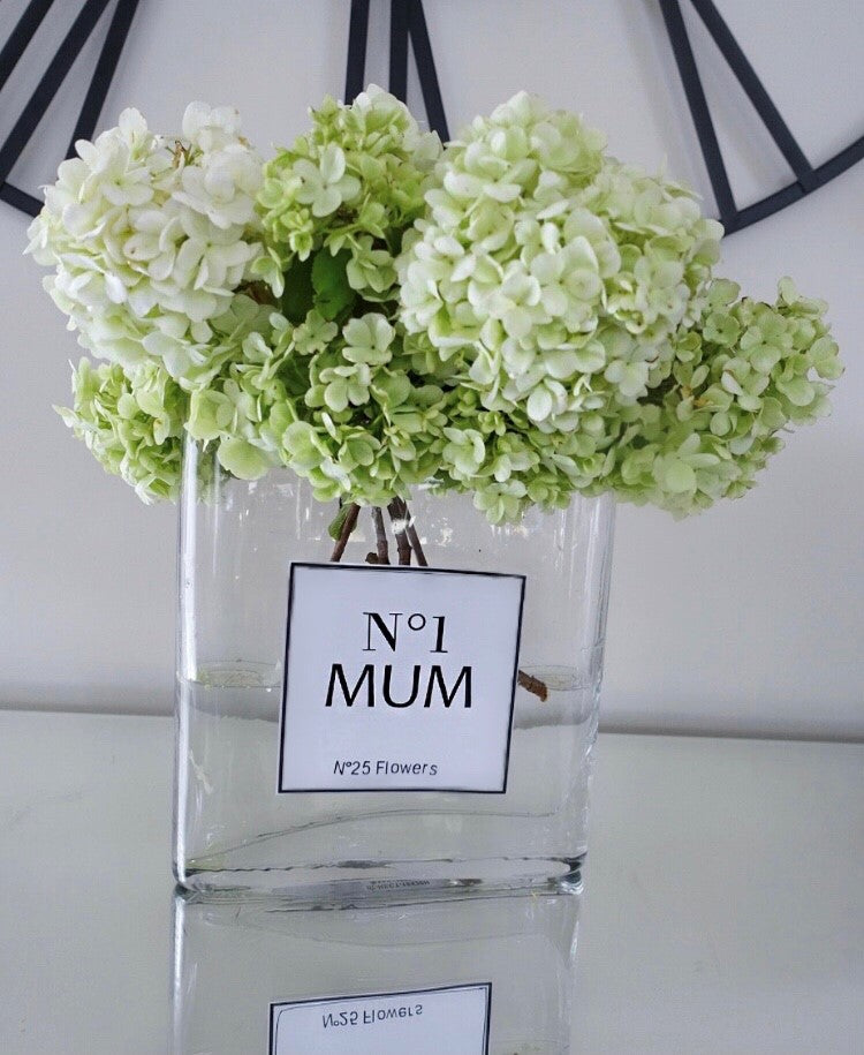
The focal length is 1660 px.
- What's the minimum gripper opening that fits around the white hydrangea bloom at <151, 236>?
- Roughly 8.8 centimetres.
- How much is the width of the square glass vase at <383, 691>?
- It's about 15.9 centimetres across.
- Tell me the width of the white rectangular label at <399, 679> in the real world.
- My estimate is 9.2 centimetres.
- Width of the flower bouquet please.
- I'd put it at 27.2 centimetres.
- Between the square glass vase at <383, 691> and the white hydrangea bloom at <151, 236>, which is nearer the lens?
- Going with the white hydrangea bloom.
- How far is the white rectangular label at <399, 679> from me, looking through this camera?
- About 62.5 centimetres.
